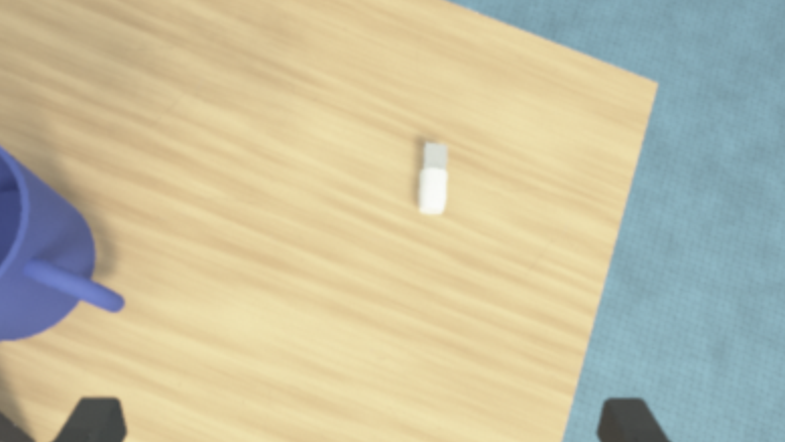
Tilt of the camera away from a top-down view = 19°
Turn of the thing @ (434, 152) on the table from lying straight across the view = 86°
